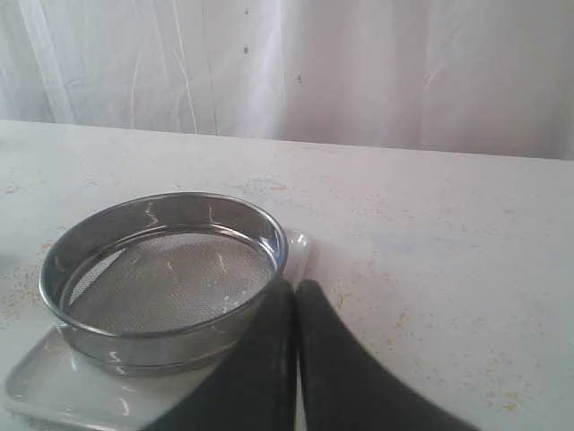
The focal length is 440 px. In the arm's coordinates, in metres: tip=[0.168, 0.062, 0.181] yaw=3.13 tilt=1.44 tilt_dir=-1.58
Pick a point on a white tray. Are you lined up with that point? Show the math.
White tray: at (46, 386)
Spot straight below the gripper: below the picture
Error right in the picture ≈ -0.180 m
Error up in the picture ≈ 0.135 m
Picture right, in the arm's axes = (cos(yaw), sin(yaw)) = (cos(3.13), sin(3.13)) = (-1.000, 0.012)
Picture up, in the arm's axes = (-sin(yaw), cos(yaw)) = (-0.012, -1.000)
Move = error right × picture right + error up × picture up = -0.180 × (-1.000, 0.012) + 0.135 × (-0.012, -1.000) = (0.178, -0.137) m
New position = tip + move = (0.168, 0.062) + (0.178, -0.137) = (0.346, -0.075) m
Length of the move = √(0.178² + (-0.137)²) = 0.225 m
Lined up (within 0.02 m)? 0.225 ≥ 0.02, so no
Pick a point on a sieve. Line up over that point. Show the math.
Sieve: at (166, 275)
Spot straight below the gripper: below the picture
Error right in the picture ≈ -0.120 m
Error up in the picture ≈ 0.260 m
Picture right, in the arm's axes = (cos(yaw), sin(yaw)) = (cos(3.13), sin(3.13)) = (-1.000, 0.012)
Picture up, in the arm's axes = (-sin(yaw), cos(yaw)) = (-0.012, -1.000)
Move = error right × picture right + error up × picture up = -0.120 × (-1.000, 0.012) + 0.260 × (-0.012, -1.000) = (0.117, -0.261) m
New position = tip + move = (0.168, 0.062) + (0.117, -0.261) = (0.285, -0.199) m
Length of the move = √(0.117² + (-0.261)²) = 0.286 m
Lined up already (within 0.02 m)? 0.286 ≥ 0.02, so no
